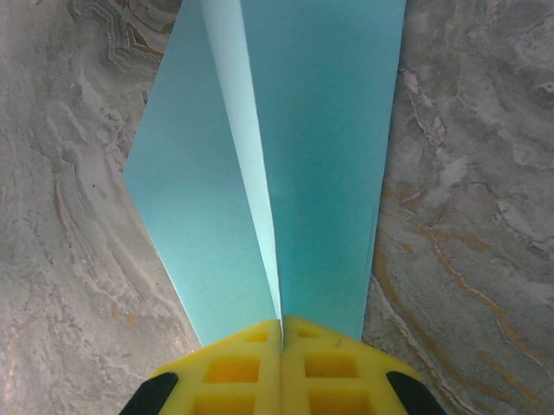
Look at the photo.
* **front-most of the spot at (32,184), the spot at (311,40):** The spot at (311,40)
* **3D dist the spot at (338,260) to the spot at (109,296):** 3 in
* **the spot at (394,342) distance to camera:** 3 in
